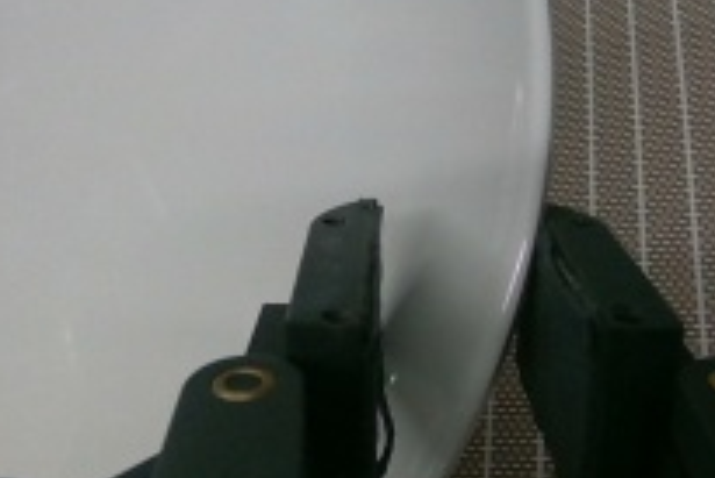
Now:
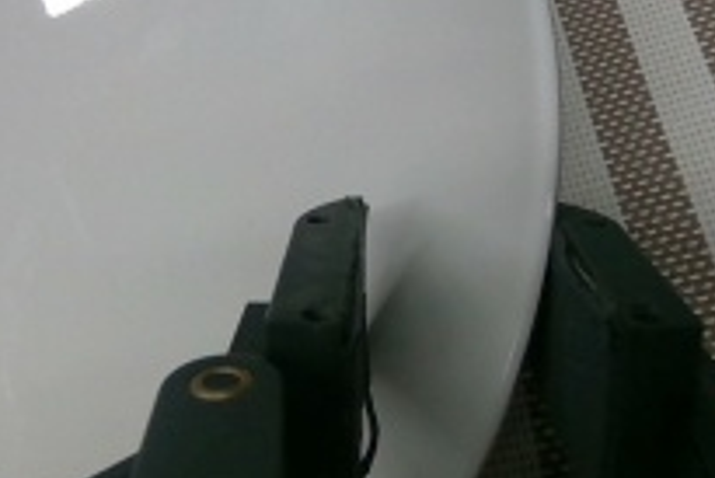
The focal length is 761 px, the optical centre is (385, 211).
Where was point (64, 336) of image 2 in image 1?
hidden
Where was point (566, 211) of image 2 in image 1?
on the gripper
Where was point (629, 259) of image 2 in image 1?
on the gripper
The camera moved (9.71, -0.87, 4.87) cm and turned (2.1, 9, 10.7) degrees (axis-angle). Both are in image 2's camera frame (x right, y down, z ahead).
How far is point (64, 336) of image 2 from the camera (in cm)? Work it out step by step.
Match in image 1: hidden, so can't triangulate
Depth ≈ 13.1 cm
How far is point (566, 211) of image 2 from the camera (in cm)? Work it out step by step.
Match in image 1: it moves with the camera, so can't triangulate
Depth ≈ 9.0 cm
